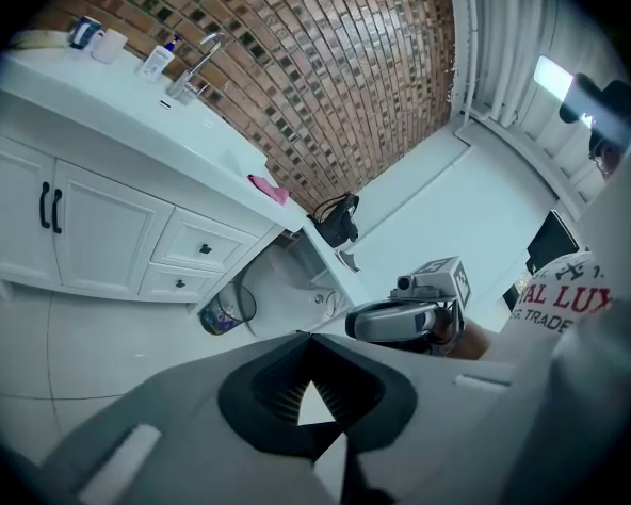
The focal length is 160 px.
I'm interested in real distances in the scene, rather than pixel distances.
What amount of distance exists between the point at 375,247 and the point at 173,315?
148.8 cm

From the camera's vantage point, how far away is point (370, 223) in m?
1.39

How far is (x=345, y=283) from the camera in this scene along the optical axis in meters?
0.76

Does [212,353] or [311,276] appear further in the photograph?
[311,276]

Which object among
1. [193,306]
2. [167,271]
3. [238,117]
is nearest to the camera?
[167,271]

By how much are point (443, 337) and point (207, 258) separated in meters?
0.64

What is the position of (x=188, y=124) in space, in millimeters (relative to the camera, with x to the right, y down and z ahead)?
(-373, -385, 319)

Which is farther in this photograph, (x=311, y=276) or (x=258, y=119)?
(x=311, y=276)

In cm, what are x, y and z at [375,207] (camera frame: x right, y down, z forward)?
(55.1, -41.4, 139.8)

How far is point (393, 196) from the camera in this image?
4.414ft

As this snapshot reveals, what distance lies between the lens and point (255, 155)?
0.71 meters

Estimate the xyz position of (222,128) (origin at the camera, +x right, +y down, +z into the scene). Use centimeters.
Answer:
(-38.3, -52.1, 51.1)

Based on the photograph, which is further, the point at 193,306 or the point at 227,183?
the point at 193,306

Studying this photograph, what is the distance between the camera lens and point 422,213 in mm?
1220

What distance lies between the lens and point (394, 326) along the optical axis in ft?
0.45

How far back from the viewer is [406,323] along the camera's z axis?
0.455 feet

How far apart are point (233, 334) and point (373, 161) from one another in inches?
66.92

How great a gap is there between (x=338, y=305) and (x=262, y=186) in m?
0.73

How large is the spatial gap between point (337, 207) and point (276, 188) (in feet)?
1.74

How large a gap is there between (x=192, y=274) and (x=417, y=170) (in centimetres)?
183.2

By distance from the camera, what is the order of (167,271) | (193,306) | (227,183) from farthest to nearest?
(193,306) → (167,271) → (227,183)

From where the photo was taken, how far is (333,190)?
1.31m

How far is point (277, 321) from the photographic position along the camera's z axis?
0.91 m
